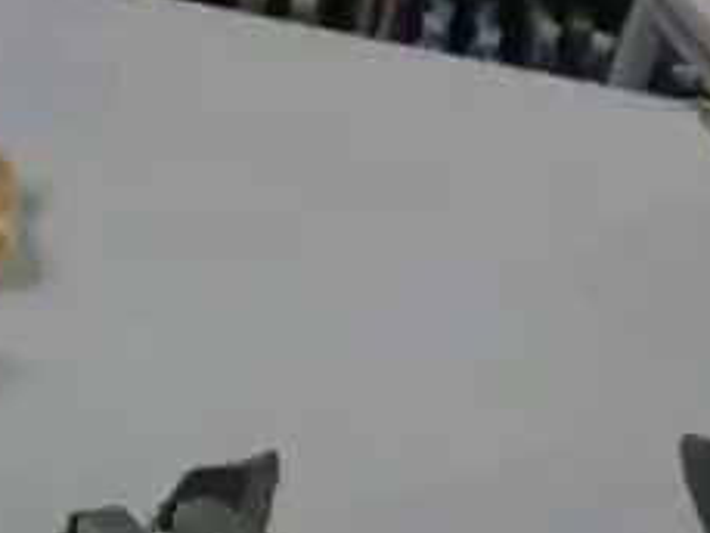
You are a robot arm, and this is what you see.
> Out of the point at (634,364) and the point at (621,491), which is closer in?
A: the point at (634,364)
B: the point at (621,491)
B: the point at (621,491)
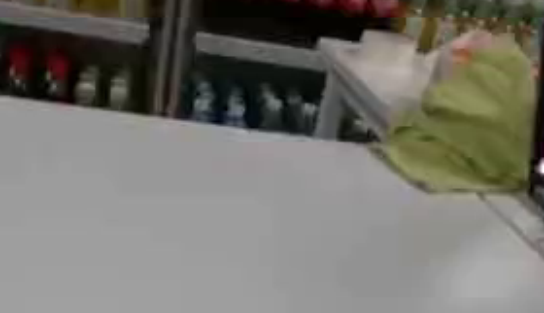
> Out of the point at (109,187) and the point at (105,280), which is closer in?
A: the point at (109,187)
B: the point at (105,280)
B: the point at (105,280)
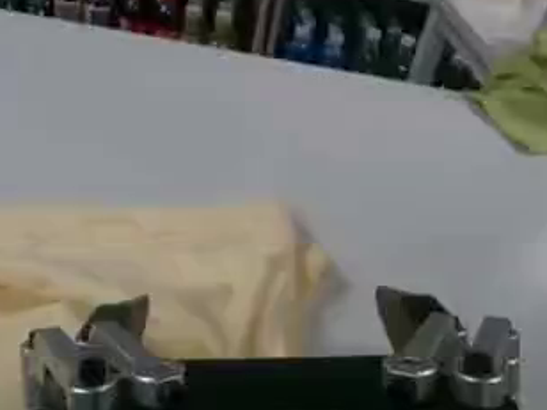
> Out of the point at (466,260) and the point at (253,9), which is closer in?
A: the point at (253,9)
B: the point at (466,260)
B: the point at (466,260)
